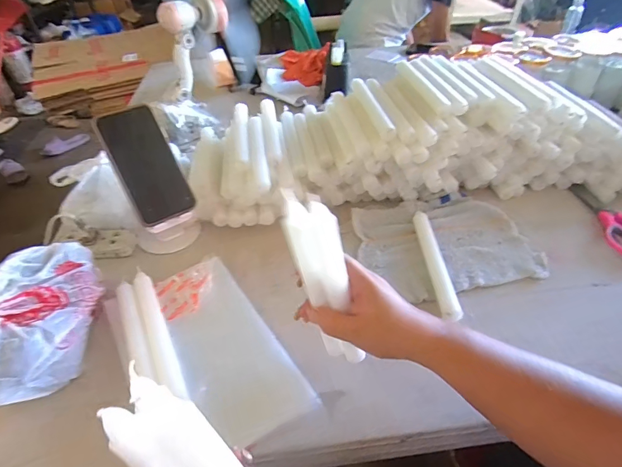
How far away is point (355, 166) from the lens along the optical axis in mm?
569

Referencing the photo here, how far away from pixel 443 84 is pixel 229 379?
0.511 metres

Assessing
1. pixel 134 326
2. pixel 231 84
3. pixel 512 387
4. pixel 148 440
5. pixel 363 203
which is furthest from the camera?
pixel 231 84

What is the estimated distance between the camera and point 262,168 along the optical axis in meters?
0.549

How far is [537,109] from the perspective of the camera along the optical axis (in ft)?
1.888

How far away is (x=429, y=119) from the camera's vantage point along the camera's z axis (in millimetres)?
554

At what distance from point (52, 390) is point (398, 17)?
5.524 feet

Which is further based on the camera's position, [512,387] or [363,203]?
[363,203]

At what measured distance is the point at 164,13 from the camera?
0.721 m

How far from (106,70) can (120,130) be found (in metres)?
1.195

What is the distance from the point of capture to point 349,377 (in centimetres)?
41.3

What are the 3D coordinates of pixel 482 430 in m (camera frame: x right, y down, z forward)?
(0.169, 0.195, 0.388)

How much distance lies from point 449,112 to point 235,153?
311 millimetres

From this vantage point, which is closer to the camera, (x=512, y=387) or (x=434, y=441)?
(x=512, y=387)

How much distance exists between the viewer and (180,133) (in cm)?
80.2

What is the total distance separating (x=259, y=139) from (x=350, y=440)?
42.4cm

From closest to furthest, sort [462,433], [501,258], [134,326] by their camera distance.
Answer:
[462,433] → [134,326] → [501,258]

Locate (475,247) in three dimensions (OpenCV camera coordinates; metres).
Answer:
(0.238, 0.021, 0.567)

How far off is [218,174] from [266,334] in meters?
0.264

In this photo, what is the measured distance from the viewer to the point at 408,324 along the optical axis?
0.332 m

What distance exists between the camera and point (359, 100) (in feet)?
2.072

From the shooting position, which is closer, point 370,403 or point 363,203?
point 370,403

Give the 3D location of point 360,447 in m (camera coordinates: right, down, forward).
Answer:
(0.048, 0.210, 0.385)
